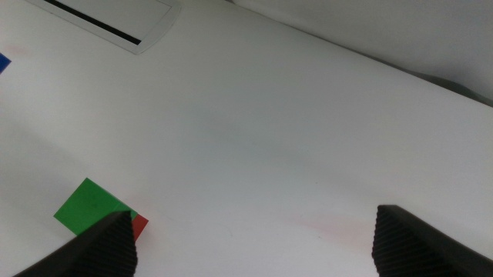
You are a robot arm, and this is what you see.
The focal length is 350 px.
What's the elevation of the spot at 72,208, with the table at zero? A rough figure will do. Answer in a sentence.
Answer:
It's 73 millimetres up.
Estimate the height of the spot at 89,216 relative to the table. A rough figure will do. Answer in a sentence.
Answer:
It's 74 millimetres up.
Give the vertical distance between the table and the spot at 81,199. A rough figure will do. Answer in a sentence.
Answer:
Its height is 73 millimetres.
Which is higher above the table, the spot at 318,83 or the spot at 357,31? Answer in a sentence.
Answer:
It's the spot at 357,31.
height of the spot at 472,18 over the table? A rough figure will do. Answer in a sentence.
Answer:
It's 107 millimetres up.
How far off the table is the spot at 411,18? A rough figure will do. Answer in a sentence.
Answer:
Its height is 78 millimetres.
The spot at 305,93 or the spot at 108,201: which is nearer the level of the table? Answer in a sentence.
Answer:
The spot at 305,93 is lower.
